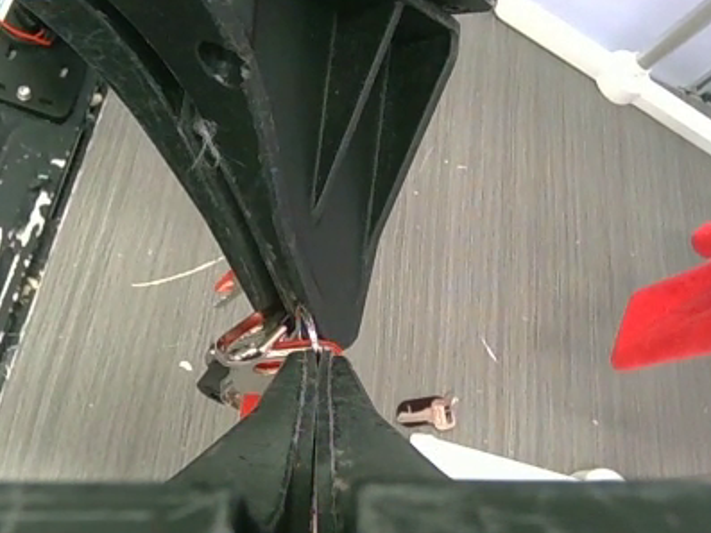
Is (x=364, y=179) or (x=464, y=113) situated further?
(x=464, y=113)

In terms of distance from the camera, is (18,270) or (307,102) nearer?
(307,102)

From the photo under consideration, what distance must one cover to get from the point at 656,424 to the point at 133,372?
1.596 feet

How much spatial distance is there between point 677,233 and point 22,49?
68.1 centimetres

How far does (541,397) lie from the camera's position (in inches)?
24.85

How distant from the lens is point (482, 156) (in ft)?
2.351

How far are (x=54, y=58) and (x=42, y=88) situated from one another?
31 millimetres

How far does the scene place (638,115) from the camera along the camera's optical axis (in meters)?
0.849

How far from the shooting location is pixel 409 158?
16.4 centimetres

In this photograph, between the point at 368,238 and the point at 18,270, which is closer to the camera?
the point at 368,238

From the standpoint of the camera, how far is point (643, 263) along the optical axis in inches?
29.67

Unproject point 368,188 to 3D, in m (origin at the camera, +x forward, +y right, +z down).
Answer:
(0.165, 0.003, -0.018)

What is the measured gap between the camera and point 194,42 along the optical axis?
0.111 meters

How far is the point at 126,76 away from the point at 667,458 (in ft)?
2.188

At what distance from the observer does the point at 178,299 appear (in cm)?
52.6

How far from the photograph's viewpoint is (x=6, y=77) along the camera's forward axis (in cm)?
52.7

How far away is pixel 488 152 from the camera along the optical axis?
2.367 ft

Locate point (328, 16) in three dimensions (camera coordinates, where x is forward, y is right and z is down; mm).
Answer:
(142, -5, -50)

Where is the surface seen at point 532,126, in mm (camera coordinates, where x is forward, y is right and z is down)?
(766, 190, -150)

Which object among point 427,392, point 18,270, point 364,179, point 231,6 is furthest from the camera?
point 427,392

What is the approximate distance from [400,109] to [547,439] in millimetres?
514

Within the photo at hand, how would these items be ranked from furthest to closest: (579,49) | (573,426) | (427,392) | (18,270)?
(579,49) → (573,426) → (427,392) → (18,270)
